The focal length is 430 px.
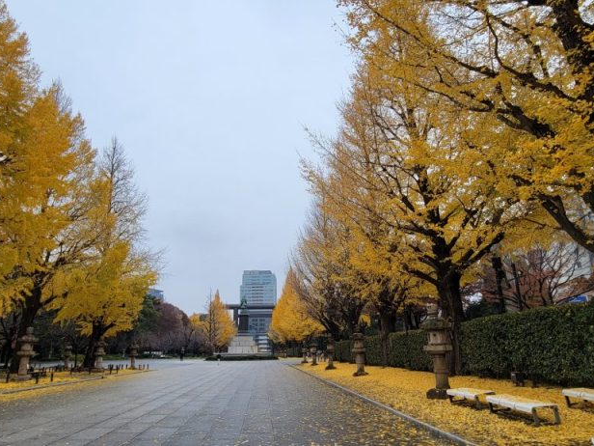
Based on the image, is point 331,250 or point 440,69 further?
point 331,250

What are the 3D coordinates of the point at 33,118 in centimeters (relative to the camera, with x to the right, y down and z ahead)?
(-761, -302, 1208)

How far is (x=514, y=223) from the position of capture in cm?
1106

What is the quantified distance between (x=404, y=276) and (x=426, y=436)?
404 inches

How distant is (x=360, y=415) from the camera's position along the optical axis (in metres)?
8.94

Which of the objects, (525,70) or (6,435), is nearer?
(6,435)

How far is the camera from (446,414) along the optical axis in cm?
807

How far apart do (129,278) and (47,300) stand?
414 cm

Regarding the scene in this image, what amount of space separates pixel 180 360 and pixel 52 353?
14782 millimetres

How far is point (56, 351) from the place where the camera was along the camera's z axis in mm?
50923

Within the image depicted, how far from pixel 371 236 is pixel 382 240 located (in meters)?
0.88

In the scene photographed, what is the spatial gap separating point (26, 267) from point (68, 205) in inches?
128

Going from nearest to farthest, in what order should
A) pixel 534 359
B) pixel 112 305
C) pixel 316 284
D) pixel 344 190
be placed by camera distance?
pixel 534 359 < pixel 344 190 < pixel 112 305 < pixel 316 284

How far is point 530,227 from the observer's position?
11.5 meters

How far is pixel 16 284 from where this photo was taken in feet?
43.6

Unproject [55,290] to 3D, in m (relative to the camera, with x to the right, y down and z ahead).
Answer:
(-10.89, 3.01, 18.90)

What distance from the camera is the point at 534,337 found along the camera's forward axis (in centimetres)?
1104

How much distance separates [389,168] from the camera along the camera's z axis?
14.2m

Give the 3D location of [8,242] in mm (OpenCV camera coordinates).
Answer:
(-8675, 590, 12543)

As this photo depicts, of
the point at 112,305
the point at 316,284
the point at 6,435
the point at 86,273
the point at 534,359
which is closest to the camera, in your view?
the point at 6,435

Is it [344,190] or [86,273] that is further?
[86,273]

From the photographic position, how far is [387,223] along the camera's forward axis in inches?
511

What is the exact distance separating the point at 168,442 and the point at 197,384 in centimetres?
1164
